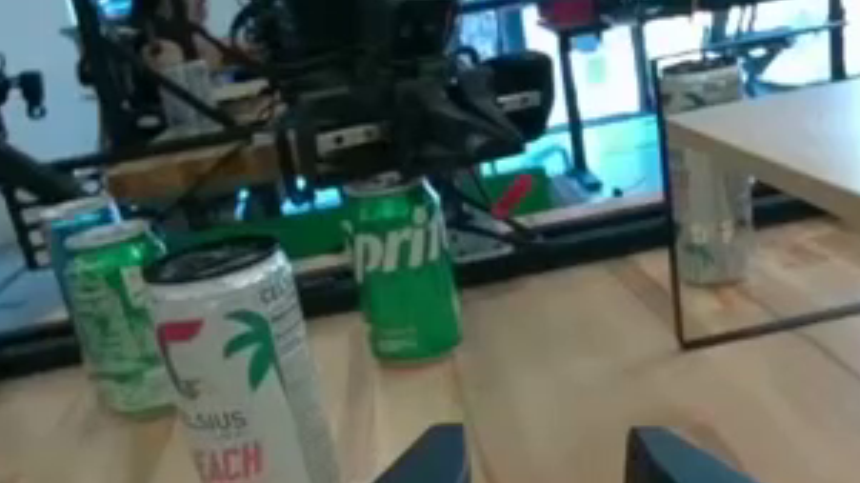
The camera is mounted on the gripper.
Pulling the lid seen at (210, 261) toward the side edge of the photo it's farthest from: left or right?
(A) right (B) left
A
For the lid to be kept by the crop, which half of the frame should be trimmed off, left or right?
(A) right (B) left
A
